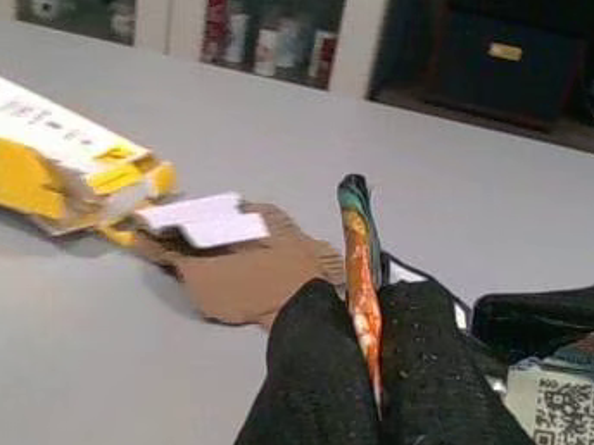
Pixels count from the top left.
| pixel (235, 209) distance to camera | 38.6 cm |
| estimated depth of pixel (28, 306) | 29.5 cm |
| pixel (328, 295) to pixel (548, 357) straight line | 3.6 cm |
